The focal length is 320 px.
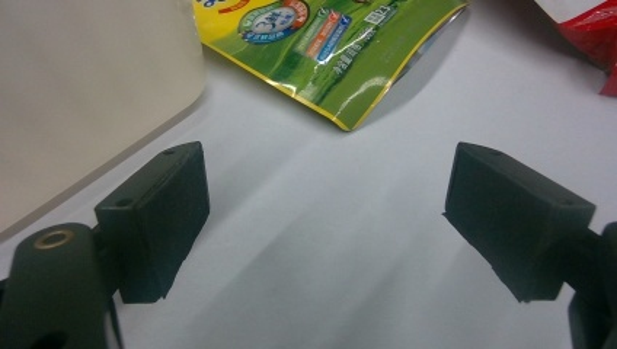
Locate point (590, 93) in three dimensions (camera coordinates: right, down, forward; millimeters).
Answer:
(156, -45, 173)

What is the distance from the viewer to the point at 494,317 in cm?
11.0

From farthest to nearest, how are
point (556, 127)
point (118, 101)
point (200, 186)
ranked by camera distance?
point (556, 127)
point (118, 101)
point (200, 186)

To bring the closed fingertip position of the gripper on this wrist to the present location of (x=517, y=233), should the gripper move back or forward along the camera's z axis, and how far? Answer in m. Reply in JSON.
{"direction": "back", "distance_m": 0.035}

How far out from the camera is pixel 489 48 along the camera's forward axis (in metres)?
0.195

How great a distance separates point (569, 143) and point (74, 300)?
0.199m

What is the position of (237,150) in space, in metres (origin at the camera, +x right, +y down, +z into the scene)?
(-0.033, -0.011, 0.149)

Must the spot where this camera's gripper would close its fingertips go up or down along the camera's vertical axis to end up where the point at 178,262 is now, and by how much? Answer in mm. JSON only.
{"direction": "down", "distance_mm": 27}

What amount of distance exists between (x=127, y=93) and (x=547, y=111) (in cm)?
20.2

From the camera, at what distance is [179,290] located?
0.114 metres

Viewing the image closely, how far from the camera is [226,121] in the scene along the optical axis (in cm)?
15.9

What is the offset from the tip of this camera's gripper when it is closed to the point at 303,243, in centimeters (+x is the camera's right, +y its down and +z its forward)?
(-0.7, 3.2, 1.6)

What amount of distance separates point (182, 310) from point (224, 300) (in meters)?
0.015

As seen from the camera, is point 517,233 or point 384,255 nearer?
point 517,233

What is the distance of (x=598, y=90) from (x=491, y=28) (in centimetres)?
7.2

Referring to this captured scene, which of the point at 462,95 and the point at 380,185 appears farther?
the point at 462,95

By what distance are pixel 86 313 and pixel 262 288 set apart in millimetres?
71

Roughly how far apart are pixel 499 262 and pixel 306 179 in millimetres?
81

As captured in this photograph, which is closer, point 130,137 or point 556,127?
point 130,137

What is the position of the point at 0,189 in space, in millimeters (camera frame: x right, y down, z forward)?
(-106, 5, 108)

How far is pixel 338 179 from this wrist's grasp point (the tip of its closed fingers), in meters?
0.035

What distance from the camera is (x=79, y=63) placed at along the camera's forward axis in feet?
0.331

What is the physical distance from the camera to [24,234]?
0.124 metres

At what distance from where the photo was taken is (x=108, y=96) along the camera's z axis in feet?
0.382

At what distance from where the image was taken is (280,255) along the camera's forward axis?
122 millimetres

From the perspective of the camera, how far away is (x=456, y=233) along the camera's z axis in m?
0.127

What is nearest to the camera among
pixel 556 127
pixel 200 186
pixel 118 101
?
pixel 200 186
